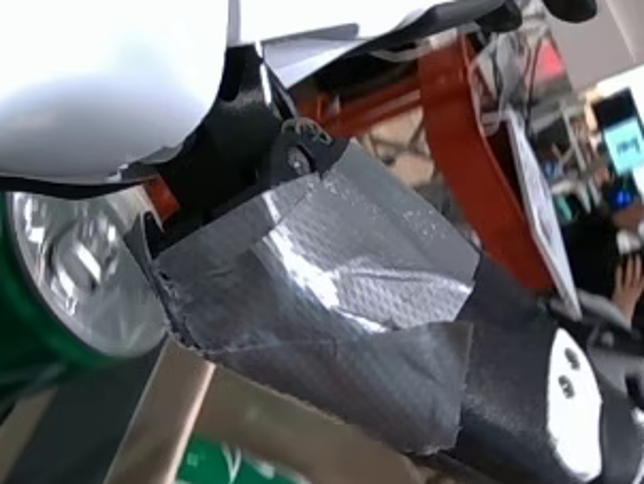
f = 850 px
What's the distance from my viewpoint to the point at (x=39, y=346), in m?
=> around 0.177 m
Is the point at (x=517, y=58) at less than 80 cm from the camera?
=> no
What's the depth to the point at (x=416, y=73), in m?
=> around 1.391 m
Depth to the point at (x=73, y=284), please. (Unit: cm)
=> around 18.1 cm
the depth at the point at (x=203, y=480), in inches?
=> around 12.5 in
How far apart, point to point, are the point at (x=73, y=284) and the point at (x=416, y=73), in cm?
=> around 126.1 cm
